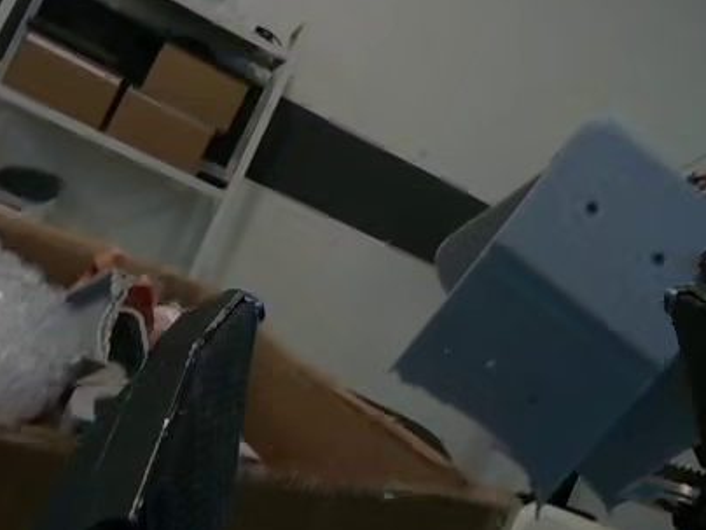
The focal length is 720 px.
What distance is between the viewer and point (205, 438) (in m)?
0.08

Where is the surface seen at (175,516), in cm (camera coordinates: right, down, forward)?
(-1.8, 2.5, 7.4)

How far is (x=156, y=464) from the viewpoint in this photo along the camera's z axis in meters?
0.07

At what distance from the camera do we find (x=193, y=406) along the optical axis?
8.1 centimetres

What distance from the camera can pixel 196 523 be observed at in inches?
3.11

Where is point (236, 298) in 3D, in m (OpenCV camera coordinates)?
(-0.017, 0.005, 0.105)

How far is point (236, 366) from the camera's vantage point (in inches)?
3.88

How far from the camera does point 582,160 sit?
0.16m

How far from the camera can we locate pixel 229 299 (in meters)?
0.10

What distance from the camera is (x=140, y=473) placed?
0.229 ft

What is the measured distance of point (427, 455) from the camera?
12.75 inches
